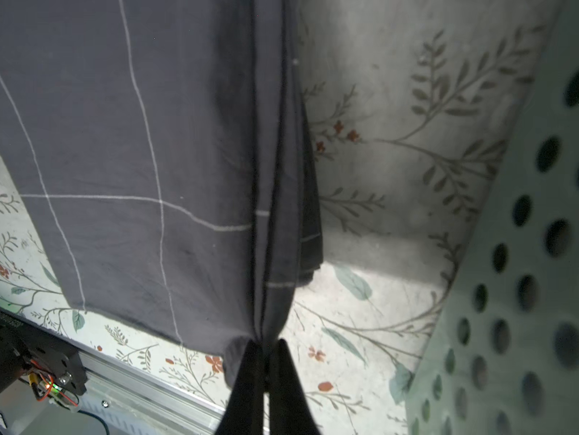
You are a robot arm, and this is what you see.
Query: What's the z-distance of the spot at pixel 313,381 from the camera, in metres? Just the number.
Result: 0.161
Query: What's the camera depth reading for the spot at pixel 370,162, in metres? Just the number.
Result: 0.102
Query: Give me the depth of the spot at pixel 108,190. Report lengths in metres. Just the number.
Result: 0.117
